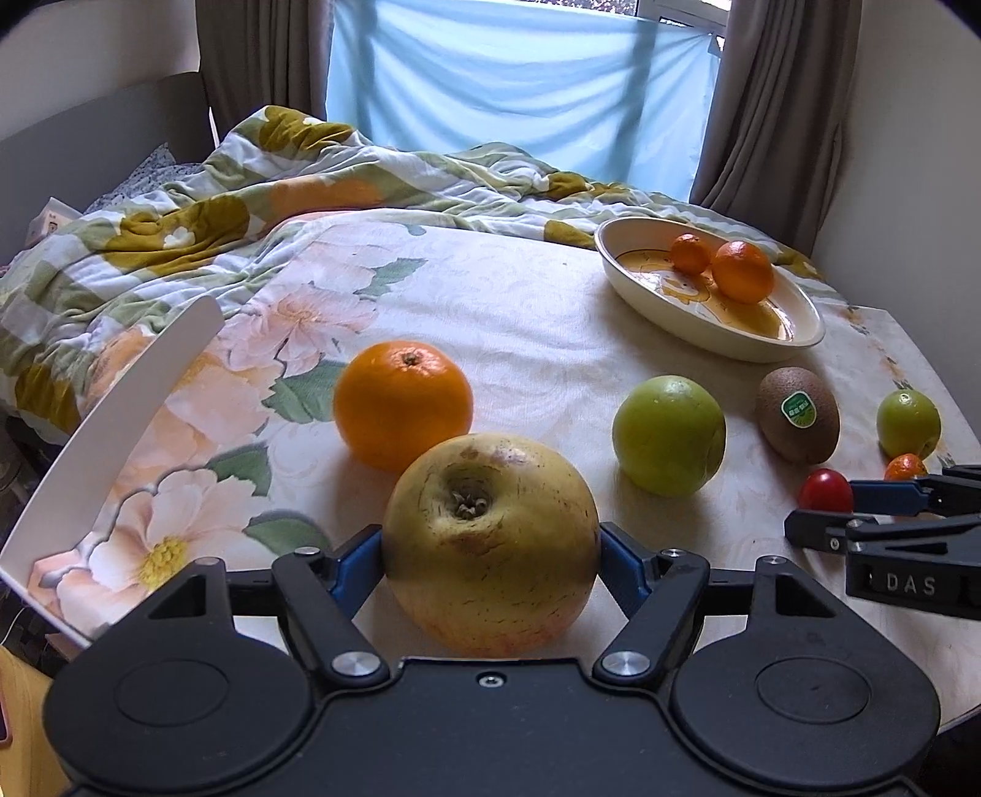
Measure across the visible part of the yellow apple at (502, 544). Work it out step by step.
Physical span ~ 5.9 cm
Edge pixels: (382, 544), (599, 544)
Span in the image = 599 - 382 = 217 px
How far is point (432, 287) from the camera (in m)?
0.302
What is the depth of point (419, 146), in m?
1.347
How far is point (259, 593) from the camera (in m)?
0.086
